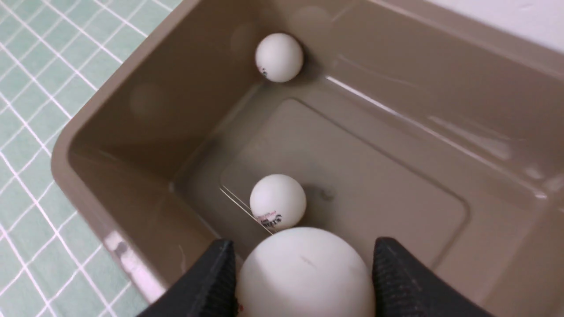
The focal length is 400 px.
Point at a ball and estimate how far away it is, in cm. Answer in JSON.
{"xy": [279, 55], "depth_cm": 32.2}
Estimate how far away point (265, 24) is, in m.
0.34
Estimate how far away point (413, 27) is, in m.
0.26
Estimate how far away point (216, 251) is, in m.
0.11
